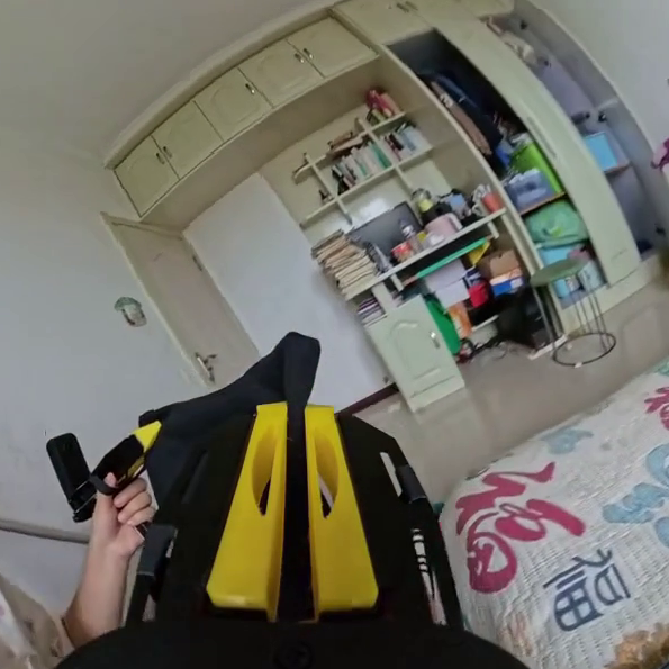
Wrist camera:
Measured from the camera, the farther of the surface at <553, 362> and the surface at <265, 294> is the surface at <265, 294>.
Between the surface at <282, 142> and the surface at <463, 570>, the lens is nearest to the surface at <463, 570>.
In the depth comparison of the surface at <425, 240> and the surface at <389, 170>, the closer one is the surface at <425, 240>.
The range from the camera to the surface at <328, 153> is 3.2 metres.
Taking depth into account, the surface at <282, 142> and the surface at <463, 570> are 3.9 metres apart.
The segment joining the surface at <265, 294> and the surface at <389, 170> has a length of 1.9 metres.
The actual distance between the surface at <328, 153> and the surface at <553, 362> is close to 2.9 metres.
